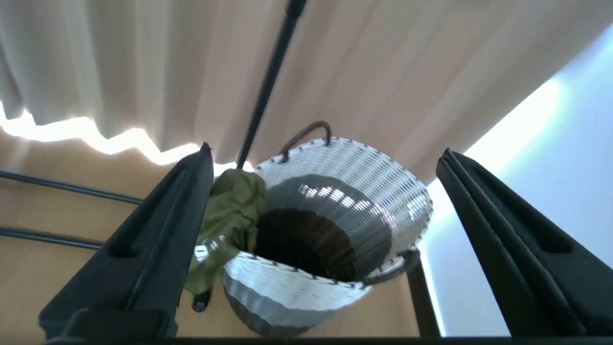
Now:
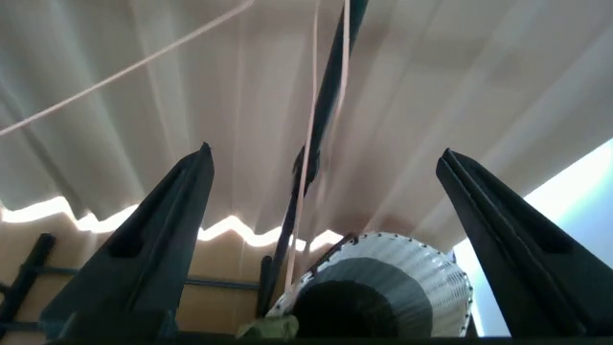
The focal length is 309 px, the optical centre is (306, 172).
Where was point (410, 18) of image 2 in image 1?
out of view
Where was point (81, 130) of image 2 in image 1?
out of view
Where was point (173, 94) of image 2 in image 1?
out of view
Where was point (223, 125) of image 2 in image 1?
[199, 15]
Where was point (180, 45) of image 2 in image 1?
out of view
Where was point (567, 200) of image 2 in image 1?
[519, 137]
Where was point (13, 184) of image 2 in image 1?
out of view
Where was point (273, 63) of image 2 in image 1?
out of view
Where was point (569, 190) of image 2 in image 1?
[521, 127]
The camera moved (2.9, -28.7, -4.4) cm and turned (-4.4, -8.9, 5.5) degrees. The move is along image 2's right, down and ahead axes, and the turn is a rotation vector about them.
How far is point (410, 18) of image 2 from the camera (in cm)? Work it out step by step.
Same point in image 1: out of view, so can't triangulate
Depth ≈ 57.4 cm
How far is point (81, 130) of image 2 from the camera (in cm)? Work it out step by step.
Same point in image 1: out of view, so can't triangulate
Depth ≈ 75.3 cm
